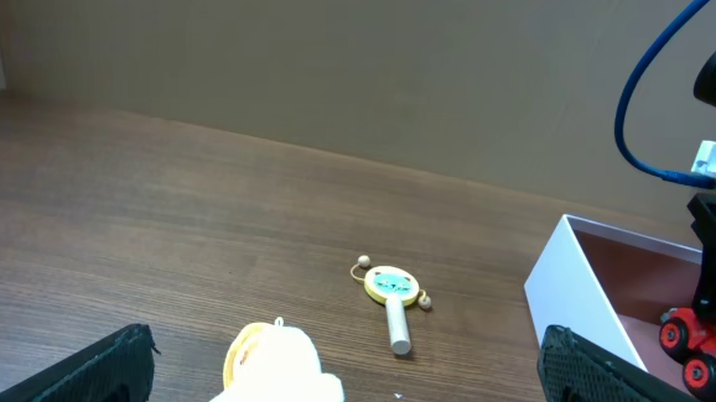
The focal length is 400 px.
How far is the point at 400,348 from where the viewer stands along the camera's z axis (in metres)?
0.30

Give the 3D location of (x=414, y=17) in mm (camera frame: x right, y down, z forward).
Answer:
(73, -239, 525)

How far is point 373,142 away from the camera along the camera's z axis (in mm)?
613

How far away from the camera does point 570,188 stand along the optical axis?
633 mm

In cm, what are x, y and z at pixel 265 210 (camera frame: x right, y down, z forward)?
(-10.3, 1.1, 44.7)

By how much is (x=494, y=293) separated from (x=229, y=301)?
252 mm

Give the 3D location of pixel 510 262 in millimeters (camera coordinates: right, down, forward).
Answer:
(171, 69, 453)

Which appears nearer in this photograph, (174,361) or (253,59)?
(174,361)

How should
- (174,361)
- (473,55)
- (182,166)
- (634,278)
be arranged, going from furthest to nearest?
1. (473,55)
2. (182,166)
3. (634,278)
4. (174,361)

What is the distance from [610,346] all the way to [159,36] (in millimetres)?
617

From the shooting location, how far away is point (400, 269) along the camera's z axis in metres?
0.38

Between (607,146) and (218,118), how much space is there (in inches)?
22.88

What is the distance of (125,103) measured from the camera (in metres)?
0.60

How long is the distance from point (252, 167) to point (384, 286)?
0.26 m

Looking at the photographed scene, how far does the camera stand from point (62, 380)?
66 mm

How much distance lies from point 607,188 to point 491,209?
8.58 inches

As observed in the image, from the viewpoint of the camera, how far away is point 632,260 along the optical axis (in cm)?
37.3

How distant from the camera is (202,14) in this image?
0.54m

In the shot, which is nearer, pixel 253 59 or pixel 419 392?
pixel 419 392

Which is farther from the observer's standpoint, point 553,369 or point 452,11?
point 452,11

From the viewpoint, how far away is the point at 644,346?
37.5 centimetres

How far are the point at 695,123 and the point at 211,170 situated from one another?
2.191 feet

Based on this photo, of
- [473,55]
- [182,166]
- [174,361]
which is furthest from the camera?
[473,55]
